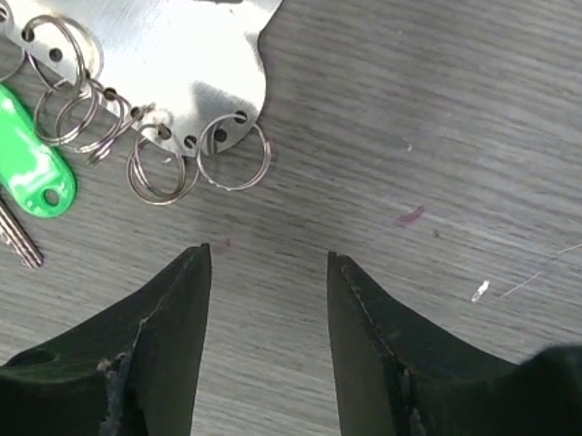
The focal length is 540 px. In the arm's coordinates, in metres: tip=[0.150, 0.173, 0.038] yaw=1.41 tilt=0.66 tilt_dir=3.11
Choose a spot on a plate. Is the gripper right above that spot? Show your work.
Plate: at (131, 6)
Spot straight below the gripper: (275, 240)
Offset right in the picture ~ -0.043 m
Offset up in the picture ~ 0.072 m
Picture right, in the arm's axes = (cos(yaw), sin(yaw)) = (cos(1.41), sin(1.41)) = (0.160, 0.987)
Picture up, in the arm's axes = (-sin(yaw), cos(yaw)) = (-0.987, 0.160)
Move = offset right * picture right + offset up * picture up = -0.043 * (0.160, 0.987) + 0.072 * (-0.987, 0.160) = (-0.078, -0.031) m
New position = tip + move = (0.150, 0.173) + (-0.078, -0.031) = (0.072, 0.142) m
Distance to move = sqrt((-0.078)**2 + (-0.031)**2) = 0.084 m
Lined up (within 0.02 m)? 0.084 >= 0.02, so no
